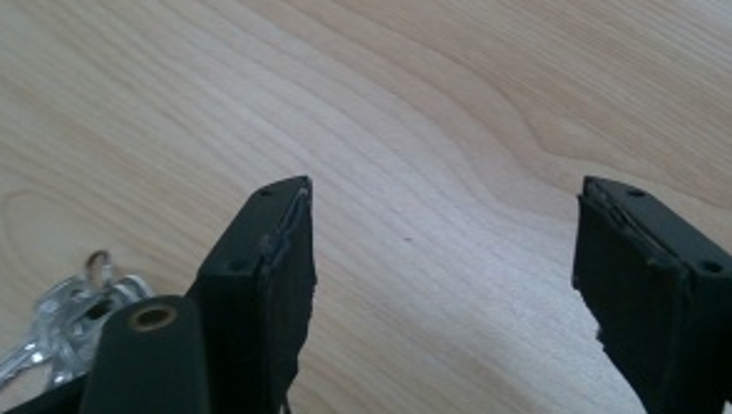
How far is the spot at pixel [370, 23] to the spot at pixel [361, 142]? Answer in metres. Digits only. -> 0.05
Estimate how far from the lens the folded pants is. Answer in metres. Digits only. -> Not in the image
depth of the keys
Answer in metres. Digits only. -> 0.18
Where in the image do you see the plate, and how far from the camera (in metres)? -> Not in this picture
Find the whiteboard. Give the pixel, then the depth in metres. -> Not visible
